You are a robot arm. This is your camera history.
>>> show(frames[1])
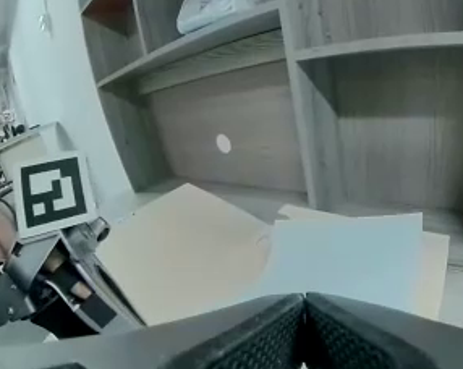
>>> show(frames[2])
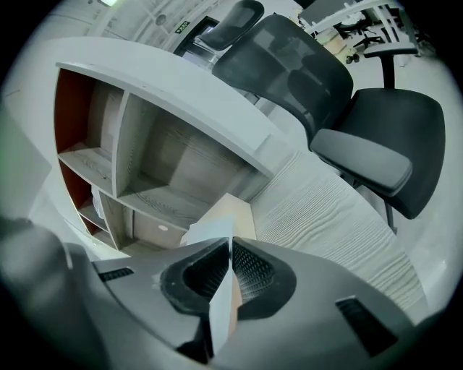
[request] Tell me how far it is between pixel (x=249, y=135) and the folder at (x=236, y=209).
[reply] Approximately 20.3 cm.
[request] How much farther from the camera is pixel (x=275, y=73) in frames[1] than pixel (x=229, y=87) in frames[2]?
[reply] 22.7 cm.
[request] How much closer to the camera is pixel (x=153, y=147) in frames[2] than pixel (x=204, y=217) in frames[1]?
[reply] 21.5 cm.
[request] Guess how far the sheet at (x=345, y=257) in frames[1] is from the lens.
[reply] Approximately 25.4 cm.
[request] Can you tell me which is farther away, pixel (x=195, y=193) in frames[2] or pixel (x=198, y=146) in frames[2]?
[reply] Pixel (x=195, y=193) in frames[2].
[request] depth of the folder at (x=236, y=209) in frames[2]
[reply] Approximately 17.8 cm.
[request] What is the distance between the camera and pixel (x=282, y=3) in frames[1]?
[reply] Approximately 24.0 cm.
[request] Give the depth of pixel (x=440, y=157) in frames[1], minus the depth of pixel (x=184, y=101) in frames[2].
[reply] 7.9 cm.
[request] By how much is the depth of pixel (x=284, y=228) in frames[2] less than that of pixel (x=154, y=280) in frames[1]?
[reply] 24.4 cm.
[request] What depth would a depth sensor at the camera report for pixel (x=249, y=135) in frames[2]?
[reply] Approximately 27.5 cm.
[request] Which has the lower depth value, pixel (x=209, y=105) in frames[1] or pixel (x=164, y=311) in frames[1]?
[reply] Pixel (x=164, y=311) in frames[1].
